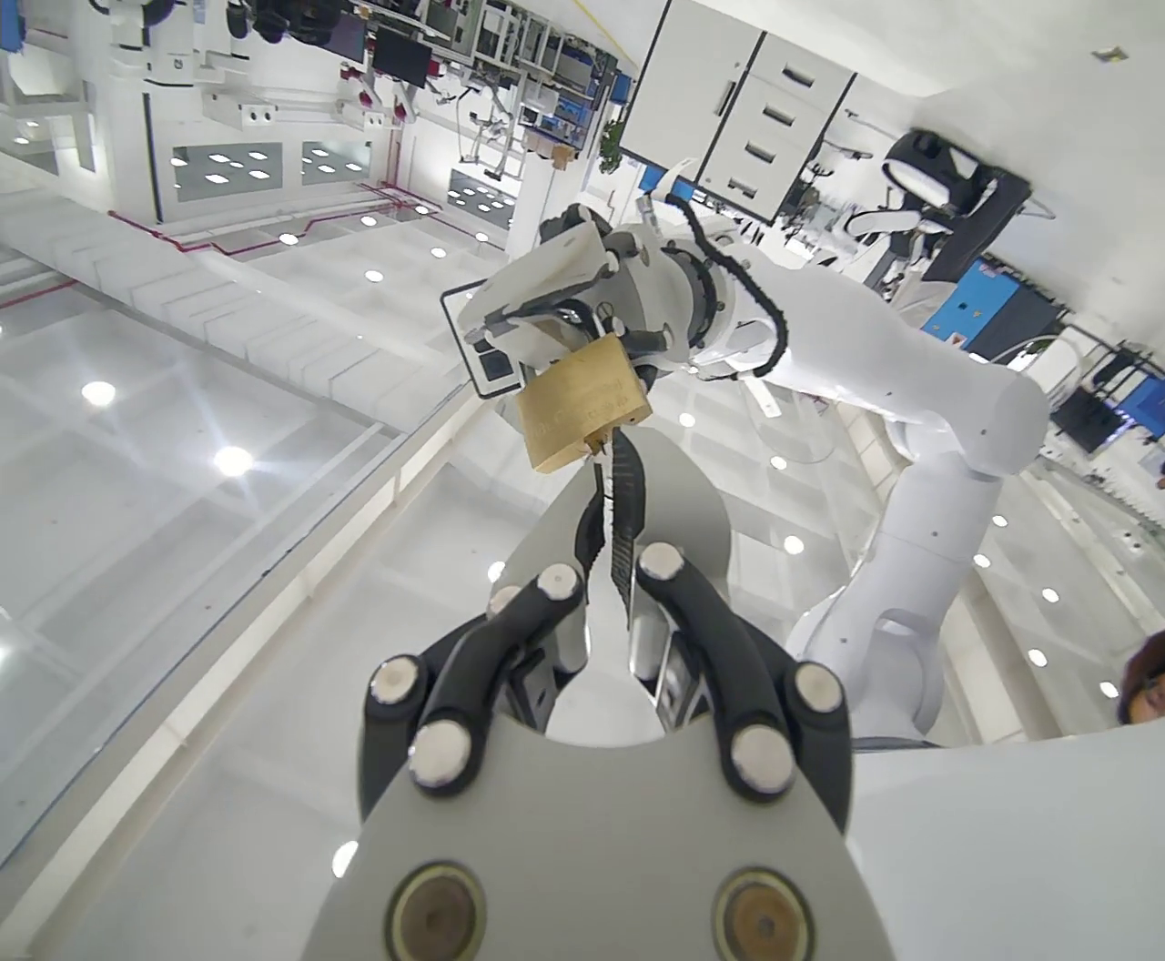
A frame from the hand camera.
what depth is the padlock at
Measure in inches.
5.8
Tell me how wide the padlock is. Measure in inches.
1.8
